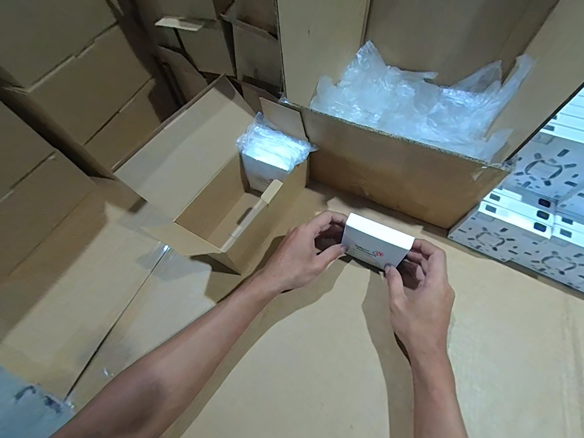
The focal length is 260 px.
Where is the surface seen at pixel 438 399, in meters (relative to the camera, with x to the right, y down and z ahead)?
(0.154, 0.189, 0.270)

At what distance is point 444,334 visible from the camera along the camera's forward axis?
0.987ft

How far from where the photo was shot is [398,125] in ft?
1.42

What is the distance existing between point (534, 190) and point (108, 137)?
2.235ft

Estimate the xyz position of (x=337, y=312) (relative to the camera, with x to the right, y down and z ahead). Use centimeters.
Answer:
(6.7, 13.5, 37.3)

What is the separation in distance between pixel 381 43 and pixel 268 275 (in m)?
0.50

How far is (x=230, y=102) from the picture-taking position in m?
0.39

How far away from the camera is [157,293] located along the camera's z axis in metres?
0.40

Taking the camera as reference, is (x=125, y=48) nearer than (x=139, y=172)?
No

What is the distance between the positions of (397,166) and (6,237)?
591 mm

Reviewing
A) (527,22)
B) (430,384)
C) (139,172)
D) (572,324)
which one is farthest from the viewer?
(527,22)

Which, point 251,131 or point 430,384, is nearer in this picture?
point 430,384

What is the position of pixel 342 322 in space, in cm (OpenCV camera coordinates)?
(7.2, 14.6, 36.6)

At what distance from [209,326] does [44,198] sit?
0.36 metres

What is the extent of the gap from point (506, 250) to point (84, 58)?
27.03 inches

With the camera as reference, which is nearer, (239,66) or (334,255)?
(334,255)

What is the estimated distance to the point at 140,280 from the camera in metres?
0.41

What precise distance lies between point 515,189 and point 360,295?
0.26m

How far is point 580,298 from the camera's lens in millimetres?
372

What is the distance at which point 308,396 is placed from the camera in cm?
32.8

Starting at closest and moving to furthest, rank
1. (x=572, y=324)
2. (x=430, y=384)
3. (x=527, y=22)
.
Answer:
(x=430, y=384)
(x=572, y=324)
(x=527, y=22)

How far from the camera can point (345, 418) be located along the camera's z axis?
0.31m

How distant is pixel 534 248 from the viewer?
13.92 inches
